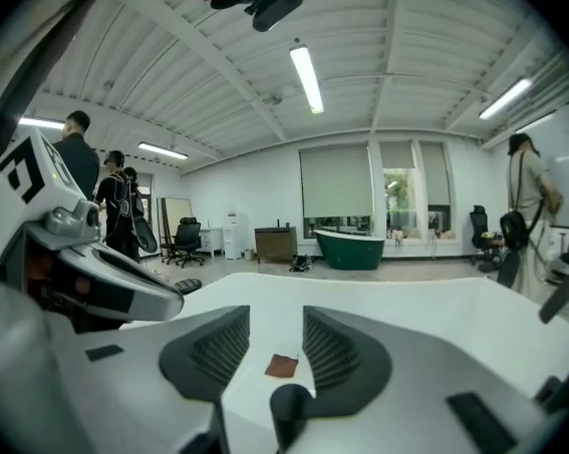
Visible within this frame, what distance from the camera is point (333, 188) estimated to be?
10.269 feet

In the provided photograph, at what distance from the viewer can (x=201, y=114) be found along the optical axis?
81.29 inches

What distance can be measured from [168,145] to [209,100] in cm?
171.3

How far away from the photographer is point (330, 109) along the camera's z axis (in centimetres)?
228.8

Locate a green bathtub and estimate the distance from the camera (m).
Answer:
(347, 249), 2.334 m

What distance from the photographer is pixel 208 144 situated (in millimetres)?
3126

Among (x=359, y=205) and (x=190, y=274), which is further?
(x=359, y=205)

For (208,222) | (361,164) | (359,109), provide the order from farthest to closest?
1. (208,222)
2. (361,164)
3. (359,109)

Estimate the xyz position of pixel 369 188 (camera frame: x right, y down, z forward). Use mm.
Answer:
(1769, -791, 2893)

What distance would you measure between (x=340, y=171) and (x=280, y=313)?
310.6 centimetres

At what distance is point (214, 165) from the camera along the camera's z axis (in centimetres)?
390.6

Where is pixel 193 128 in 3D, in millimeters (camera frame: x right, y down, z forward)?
(-1778, -1977, 2401)

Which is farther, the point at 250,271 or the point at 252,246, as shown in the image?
the point at 252,246

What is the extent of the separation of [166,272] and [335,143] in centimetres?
432.0

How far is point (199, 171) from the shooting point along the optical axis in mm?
4090

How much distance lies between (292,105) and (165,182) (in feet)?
13.058

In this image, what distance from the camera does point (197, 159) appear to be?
12.448 feet

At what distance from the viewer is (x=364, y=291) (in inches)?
25.08
